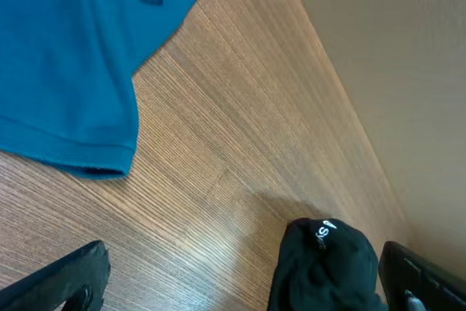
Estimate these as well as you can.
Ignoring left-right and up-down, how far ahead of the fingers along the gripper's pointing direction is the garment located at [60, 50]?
12.4 centimeters

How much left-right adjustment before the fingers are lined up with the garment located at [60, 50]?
Left by 12.2 centimeters

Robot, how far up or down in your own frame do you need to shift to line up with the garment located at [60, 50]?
Up by 5.4 centimeters

